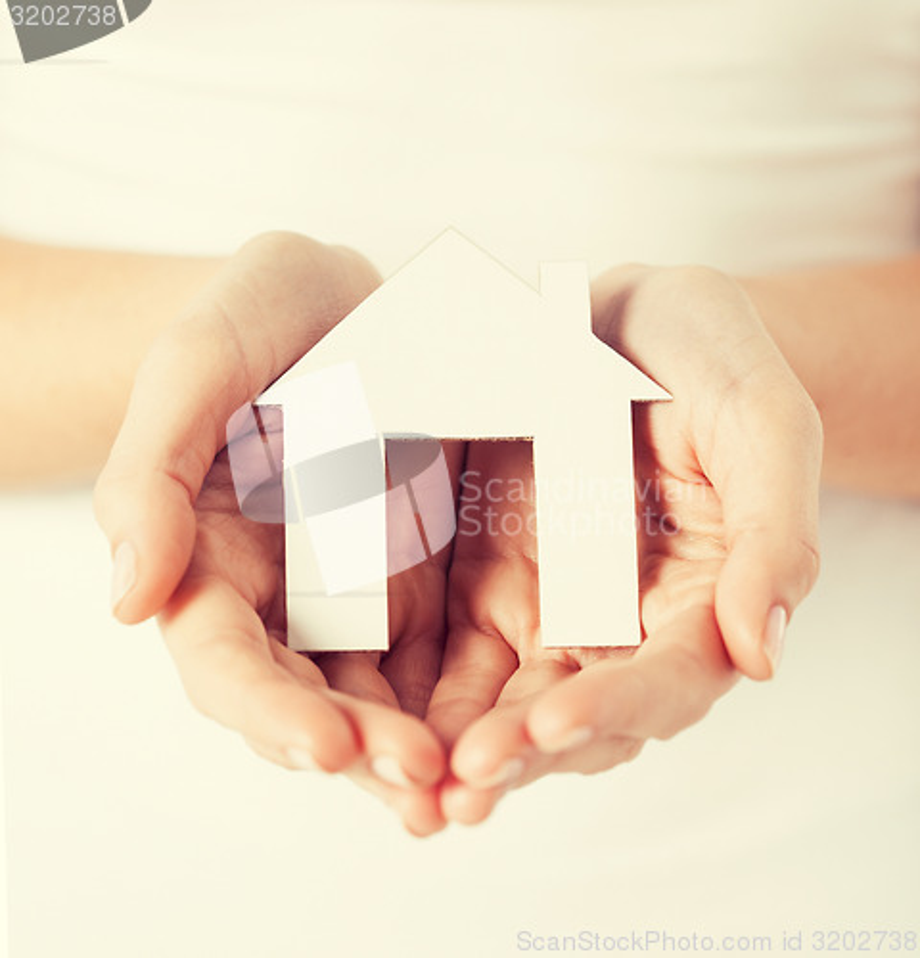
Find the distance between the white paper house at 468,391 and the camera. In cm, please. 36.1 centimeters
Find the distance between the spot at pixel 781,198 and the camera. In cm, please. 45.6 centimeters
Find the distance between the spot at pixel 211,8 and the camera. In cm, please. 44.3 centimeters
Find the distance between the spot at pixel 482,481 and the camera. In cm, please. 40.9 centimeters
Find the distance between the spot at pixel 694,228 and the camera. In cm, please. 45.7 centimeters
